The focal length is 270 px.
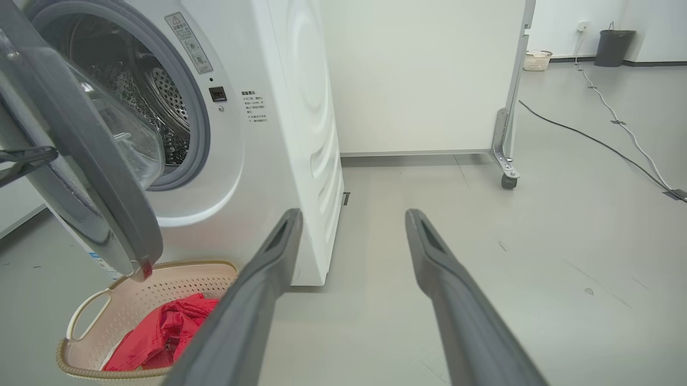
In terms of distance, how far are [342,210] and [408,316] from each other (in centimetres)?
42.7

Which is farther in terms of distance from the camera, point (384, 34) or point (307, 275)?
point (384, 34)

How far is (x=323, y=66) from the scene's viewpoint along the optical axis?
70.1 cm

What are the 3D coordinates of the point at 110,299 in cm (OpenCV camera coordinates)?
(-45.9, 17.1, 50.1)

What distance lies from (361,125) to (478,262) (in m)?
0.609

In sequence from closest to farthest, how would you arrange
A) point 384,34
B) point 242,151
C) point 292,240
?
point 292,240 → point 242,151 → point 384,34

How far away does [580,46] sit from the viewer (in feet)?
6.918

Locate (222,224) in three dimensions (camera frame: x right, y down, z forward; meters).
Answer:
(-0.231, 0.021, 0.500)

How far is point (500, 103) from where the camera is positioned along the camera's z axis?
0.838 metres

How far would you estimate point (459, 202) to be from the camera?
78.8 centimetres

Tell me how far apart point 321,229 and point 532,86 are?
1.969 meters

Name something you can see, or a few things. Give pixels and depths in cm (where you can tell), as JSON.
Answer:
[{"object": "white partition panel", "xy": [430, 75], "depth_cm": 82.4}, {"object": "cable", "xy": [606, 146]}, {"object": "white washing machine", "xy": [279, 134], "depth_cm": 39.1}, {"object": "door", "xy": [97, 177], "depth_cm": 23.9}, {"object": "dark bin", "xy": [614, 45], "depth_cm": 175.9}]

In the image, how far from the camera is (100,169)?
0.239 m

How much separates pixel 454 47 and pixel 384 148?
1.235 feet

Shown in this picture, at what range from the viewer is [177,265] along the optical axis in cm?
54.6

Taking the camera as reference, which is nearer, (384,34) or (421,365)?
(421,365)

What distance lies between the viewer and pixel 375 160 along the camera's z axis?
3.739 ft

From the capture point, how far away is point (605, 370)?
366 millimetres
